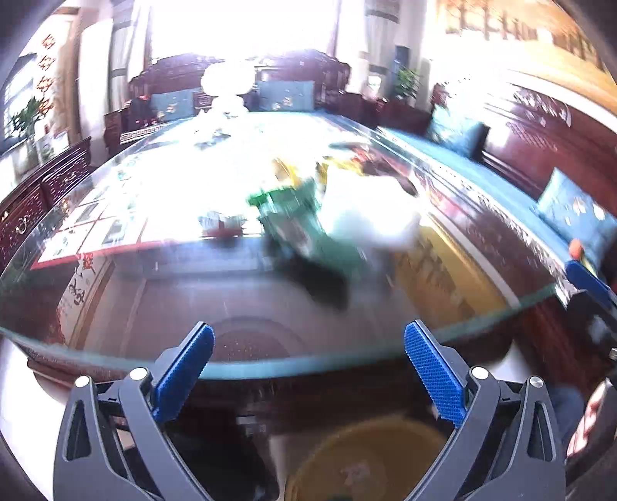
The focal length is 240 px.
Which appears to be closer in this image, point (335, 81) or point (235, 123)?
point (235, 123)

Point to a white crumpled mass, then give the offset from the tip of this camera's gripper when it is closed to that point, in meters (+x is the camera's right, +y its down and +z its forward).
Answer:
(370, 215), offset (0.052, -0.071, 0.065)

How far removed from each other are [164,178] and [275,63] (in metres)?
2.095

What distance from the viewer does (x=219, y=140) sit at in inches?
22.26

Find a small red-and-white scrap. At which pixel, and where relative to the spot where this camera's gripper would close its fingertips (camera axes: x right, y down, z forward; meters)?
(221, 226), offset (-0.095, -0.069, 0.114)

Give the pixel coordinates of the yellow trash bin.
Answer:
[370, 458]

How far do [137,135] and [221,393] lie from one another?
2005mm

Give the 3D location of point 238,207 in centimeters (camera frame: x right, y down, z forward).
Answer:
(-8.7, -6.2, 27.9)

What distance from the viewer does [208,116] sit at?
1.803ft

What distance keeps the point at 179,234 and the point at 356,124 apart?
1.047 metres

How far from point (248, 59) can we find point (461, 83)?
185.1 centimetres

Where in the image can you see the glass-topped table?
(269,370)

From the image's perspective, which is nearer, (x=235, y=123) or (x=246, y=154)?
(x=246, y=154)

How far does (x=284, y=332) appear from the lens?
157 mm

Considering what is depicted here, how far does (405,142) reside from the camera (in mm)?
1209

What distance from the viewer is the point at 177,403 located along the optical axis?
0.205 feet

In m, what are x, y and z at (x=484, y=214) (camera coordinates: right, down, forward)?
(0.340, -0.085, 0.363)

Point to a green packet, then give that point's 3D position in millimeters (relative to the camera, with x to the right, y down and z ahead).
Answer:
(304, 219), at (-4, -32, 200)

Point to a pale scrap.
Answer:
[353,472]

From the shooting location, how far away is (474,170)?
100.0 centimetres

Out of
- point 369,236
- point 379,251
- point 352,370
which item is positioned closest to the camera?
point 352,370

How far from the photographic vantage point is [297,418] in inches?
4.69

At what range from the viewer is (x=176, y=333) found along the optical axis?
14.3 cm
